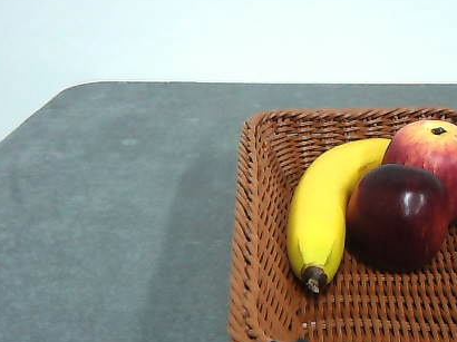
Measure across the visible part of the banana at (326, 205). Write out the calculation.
Real size ≈ 3.7 cm
Edge pixels: (294, 192), (346, 213)
Apparent size = √((346 − 294)² + (213 − 192)²) = 56 px
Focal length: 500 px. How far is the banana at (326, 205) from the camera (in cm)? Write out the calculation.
Distance = focal length × real size ÷ apparent size = 500 × 3.7 ÷ 56 = 33.0 cm
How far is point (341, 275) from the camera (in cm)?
31.9
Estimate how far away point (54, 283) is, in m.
0.33
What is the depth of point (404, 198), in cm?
29.7
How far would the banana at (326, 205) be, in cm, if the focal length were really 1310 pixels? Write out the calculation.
Distance = focal length × real size ÷ apparent size = 1310 × 3.7 ÷ 56 = 86.6 cm
